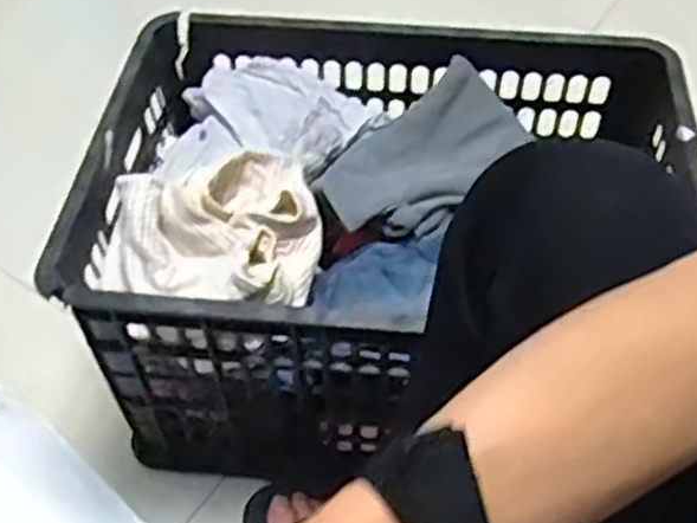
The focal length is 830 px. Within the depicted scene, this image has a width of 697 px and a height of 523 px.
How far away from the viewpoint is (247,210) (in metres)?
0.681

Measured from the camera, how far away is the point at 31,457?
751 millimetres

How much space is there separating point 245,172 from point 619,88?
1.206 feet

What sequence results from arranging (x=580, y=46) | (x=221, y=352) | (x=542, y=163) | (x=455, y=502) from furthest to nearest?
(x=580, y=46)
(x=221, y=352)
(x=542, y=163)
(x=455, y=502)

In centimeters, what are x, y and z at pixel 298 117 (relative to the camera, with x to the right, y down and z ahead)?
(-4.5, -13.1, 75.9)

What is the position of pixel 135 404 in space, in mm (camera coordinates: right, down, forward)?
(-179, 120, 701)

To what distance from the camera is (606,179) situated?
15.19 inches

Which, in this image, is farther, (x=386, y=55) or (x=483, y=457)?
(x=386, y=55)

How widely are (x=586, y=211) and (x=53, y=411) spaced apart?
0.570m

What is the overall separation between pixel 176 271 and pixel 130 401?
0.142 meters

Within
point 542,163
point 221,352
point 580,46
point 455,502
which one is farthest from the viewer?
point 580,46

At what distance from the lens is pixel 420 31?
30.18 inches

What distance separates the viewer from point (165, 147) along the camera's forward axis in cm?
79.5

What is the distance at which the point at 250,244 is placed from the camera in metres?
0.631

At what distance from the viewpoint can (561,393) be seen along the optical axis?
27.6cm

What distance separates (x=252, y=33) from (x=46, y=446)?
427 mm

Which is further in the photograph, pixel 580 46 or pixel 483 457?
pixel 580 46

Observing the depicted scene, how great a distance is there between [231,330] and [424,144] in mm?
270

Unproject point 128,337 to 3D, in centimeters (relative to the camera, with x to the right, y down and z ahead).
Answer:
(-16.4, 5.7, 62.3)

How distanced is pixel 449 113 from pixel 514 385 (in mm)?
514

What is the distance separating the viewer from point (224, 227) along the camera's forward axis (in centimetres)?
64.1

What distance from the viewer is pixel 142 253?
0.632 meters

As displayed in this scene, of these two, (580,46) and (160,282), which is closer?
(160,282)
